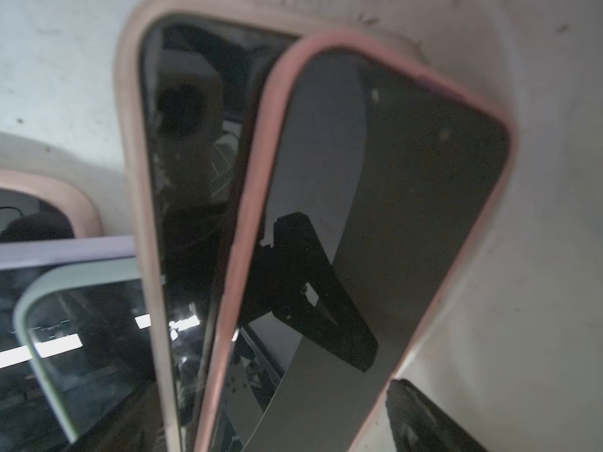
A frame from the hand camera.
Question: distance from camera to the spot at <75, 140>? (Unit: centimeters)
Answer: Close to 7.0 cm.

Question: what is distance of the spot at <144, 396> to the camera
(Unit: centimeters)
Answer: 7.5 cm.

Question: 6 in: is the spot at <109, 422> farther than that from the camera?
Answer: no

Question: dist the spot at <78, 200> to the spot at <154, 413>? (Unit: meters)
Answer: Around 0.072 m, point to point.

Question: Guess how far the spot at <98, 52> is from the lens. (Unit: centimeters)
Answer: Estimated at 6.3 cm.

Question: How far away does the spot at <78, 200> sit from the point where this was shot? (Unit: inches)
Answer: It's roughly 3.0 in from the lens.

